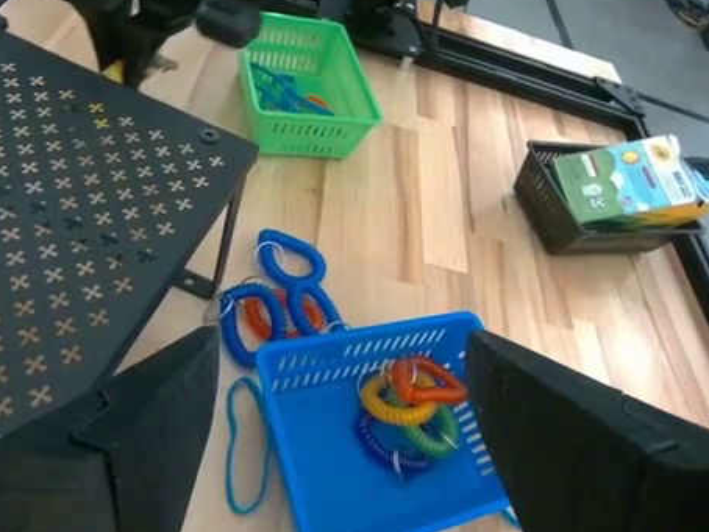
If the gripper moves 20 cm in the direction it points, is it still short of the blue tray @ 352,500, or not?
no
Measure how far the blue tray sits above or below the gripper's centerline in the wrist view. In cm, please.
down by 18.2 cm
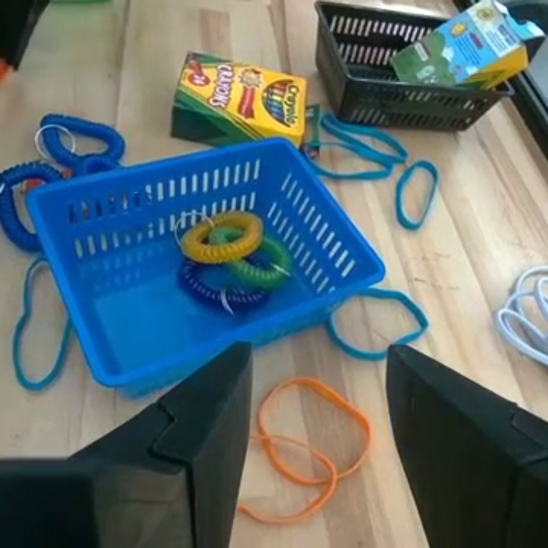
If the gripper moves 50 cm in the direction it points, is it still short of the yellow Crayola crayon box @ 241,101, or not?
no
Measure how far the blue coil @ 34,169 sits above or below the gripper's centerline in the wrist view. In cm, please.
up by 1.3 cm
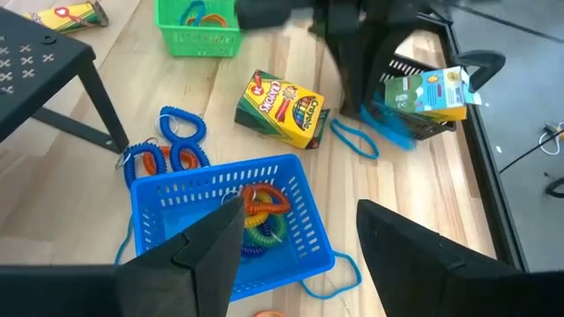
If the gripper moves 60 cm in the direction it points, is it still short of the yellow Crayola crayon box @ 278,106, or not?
no
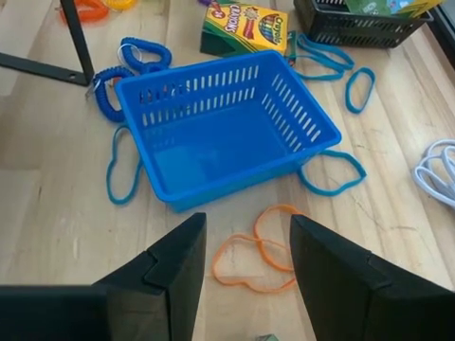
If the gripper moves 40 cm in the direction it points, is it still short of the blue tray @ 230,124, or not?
no
